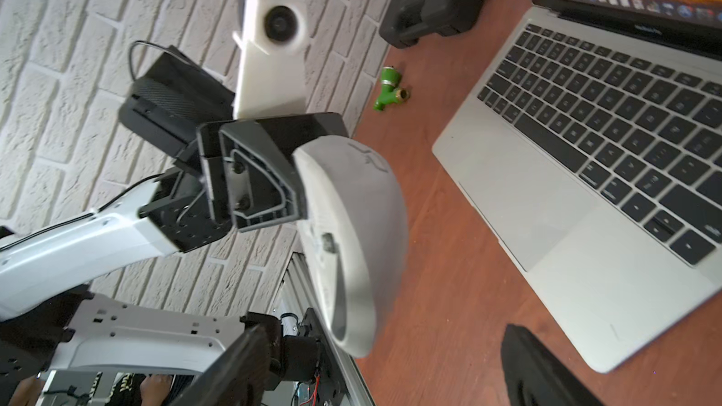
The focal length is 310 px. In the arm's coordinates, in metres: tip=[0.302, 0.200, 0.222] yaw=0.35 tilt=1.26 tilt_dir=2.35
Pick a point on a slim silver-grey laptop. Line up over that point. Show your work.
Slim silver-grey laptop: pixel (636, 146)
Where the gripper would land: (640, 373)
Gap right in the picture ≈ 0.055 m
Gap up in the picture ≈ 0.138 m
Picture right, in the arm's axes = (cos(yaw), sin(yaw)) = (cos(0.35), sin(0.35)) = (0.939, 0.343)
Picture up, in the arm's axes = (-sin(yaw), cos(yaw)) = (-0.343, 0.939)
Move = gap right × picture right + gap up × picture up = 0.055 × (0.939, 0.343) + 0.138 × (-0.343, 0.939) = (0.004, 0.148) m
New position = tip + move = (0.302, 0.200) + (0.004, 0.148) = (0.306, 0.348) m
Length of the move = √(0.004² + 0.148²) = 0.148 m
Lined up before the move (within 0.02 m)? 0.148 ≥ 0.02, so no
